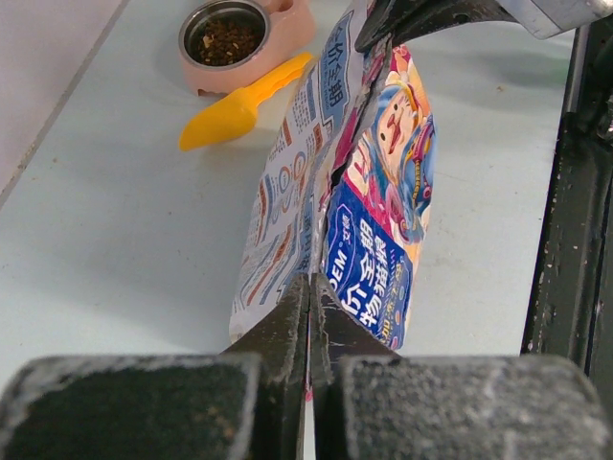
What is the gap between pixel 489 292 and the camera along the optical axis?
46.4 cm

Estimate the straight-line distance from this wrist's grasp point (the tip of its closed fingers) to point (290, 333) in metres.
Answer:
0.061

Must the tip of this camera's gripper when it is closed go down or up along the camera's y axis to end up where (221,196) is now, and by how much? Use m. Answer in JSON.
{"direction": "up", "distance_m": 0.062}

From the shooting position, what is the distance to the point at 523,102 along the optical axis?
54.4cm

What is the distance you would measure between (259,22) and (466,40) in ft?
0.992

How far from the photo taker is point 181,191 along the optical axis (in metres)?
0.563

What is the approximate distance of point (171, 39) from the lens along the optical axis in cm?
66.4

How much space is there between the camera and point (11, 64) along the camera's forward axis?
57.6 centimetres

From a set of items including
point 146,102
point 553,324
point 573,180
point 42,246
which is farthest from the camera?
point 146,102

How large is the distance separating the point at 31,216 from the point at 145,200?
0.168 m

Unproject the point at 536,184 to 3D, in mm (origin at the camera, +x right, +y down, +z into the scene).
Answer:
(286, -56, 501)

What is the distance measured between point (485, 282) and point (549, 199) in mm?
134

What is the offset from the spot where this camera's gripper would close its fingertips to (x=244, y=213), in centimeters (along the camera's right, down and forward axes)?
(-8.1, -4.0, 38.8)

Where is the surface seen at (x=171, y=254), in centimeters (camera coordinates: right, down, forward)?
(-17.3, 3.1, 53.2)

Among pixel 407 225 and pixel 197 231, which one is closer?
pixel 407 225

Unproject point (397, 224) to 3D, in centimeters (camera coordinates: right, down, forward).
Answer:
(6.9, -0.4, 31.4)

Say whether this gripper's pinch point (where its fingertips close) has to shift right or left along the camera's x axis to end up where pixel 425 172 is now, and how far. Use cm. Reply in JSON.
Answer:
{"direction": "right", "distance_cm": 10.6}

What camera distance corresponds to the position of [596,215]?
1.557 feet

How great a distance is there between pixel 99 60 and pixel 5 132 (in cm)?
18.2

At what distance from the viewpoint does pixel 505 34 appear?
1.923 feet

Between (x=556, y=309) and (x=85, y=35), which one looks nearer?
(x=556, y=309)

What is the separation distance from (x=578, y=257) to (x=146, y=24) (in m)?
0.723

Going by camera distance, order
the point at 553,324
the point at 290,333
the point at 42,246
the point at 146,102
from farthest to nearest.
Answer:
the point at 146,102 → the point at 42,246 → the point at 553,324 → the point at 290,333

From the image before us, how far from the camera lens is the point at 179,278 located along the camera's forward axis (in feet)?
1.702

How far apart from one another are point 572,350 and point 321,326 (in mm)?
450

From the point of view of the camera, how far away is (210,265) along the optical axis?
52.0cm

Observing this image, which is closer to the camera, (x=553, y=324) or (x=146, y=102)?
(x=553, y=324)
